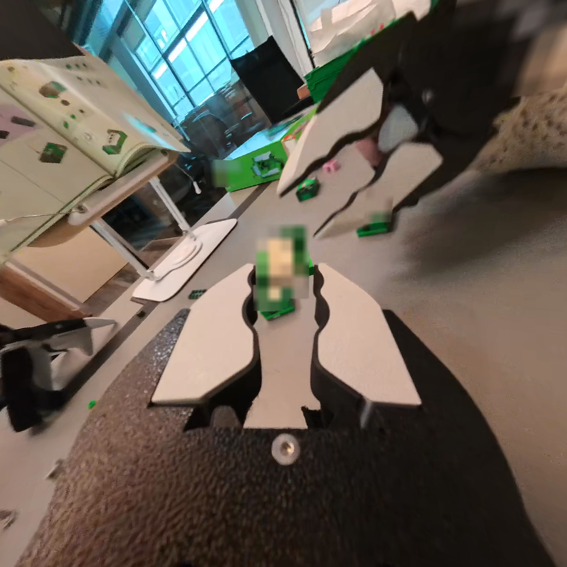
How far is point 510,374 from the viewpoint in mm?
129

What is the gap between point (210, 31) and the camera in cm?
390.7

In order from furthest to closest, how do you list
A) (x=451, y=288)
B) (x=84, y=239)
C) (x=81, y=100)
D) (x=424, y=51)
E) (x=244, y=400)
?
(x=84, y=239) → (x=81, y=100) → (x=451, y=288) → (x=424, y=51) → (x=244, y=400)

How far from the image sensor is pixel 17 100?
0.316 meters

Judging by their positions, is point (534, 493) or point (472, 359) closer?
point (534, 493)

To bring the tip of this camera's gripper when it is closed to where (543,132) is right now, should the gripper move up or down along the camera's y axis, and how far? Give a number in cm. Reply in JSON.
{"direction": "up", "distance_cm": 10.3}

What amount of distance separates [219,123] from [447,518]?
13.780 feet

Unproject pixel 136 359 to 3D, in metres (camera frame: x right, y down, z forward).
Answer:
(-0.045, 0.023, 0.073)

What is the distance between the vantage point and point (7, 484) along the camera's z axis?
10.31 inches

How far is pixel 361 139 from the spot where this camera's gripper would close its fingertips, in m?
0.107

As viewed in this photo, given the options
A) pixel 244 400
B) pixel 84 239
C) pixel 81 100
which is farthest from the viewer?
pixel 84 239

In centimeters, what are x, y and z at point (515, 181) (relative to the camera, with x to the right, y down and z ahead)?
(21.6, -9.5, 22.1)

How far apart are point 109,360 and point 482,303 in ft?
1.450

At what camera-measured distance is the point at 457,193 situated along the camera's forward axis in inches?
9.73

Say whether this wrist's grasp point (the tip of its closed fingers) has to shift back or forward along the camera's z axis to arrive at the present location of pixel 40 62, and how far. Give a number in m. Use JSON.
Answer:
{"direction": "forward", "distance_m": 0.196}

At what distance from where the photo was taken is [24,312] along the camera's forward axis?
260.2cm

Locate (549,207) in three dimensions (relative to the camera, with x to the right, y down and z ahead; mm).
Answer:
(210, -60, 188)

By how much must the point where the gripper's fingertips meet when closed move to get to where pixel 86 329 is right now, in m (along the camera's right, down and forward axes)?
(-0.315, 0.082, 0.236)

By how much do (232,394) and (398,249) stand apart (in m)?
0.217

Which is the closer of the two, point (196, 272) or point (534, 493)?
point (534, 493)

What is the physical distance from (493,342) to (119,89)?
632mm

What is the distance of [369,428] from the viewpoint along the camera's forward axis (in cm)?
6.5

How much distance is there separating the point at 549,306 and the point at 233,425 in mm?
193

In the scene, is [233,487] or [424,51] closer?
[233,487]

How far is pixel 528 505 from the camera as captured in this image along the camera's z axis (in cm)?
9.9

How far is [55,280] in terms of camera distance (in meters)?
2.898
